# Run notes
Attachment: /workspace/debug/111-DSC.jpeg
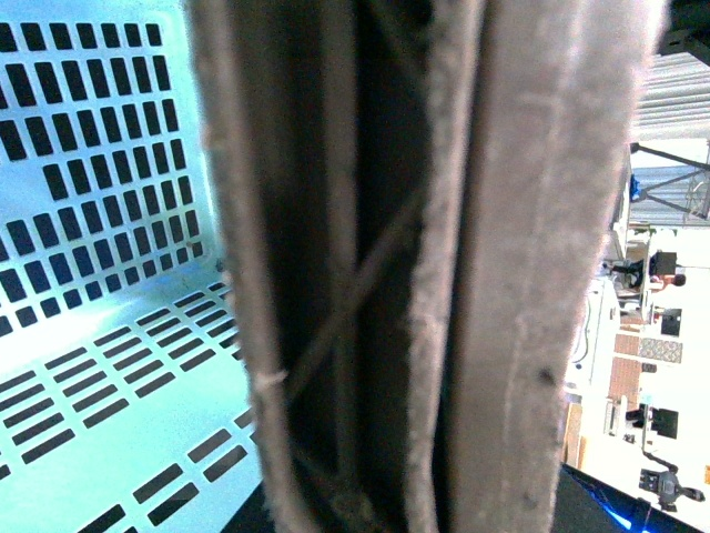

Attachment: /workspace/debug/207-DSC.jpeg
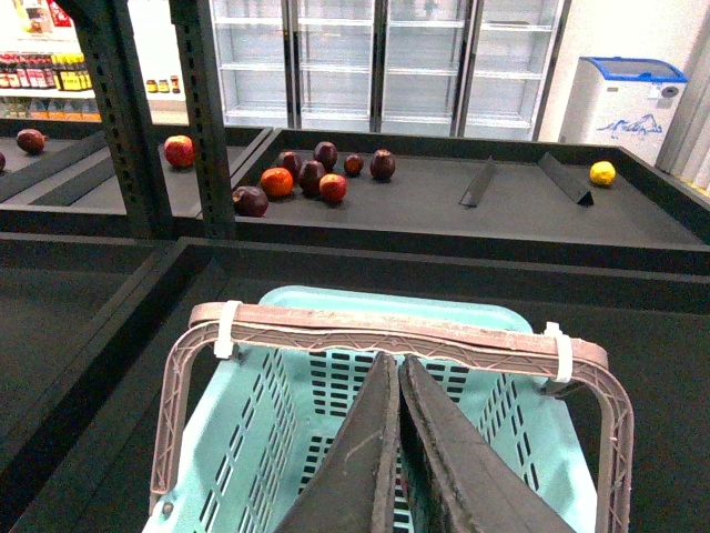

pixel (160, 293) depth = 28.5 inches.
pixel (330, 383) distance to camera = 21.1 inches.
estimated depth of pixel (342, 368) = 20.8 inches.
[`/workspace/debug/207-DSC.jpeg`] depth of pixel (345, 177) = 54.9 inches.
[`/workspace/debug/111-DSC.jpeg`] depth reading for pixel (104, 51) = 10.0 inches.
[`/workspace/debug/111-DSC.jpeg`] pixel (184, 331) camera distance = 12.5 inches.
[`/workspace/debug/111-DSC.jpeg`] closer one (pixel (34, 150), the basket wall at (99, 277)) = Pixel (34, 150).
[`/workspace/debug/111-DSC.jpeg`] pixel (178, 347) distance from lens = 12.0 inches.
